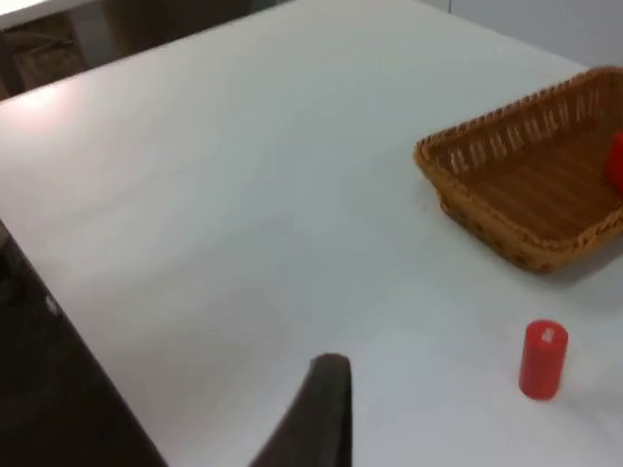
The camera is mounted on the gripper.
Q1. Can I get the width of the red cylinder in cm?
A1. About 2.8 cm

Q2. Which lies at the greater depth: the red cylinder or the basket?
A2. The basket

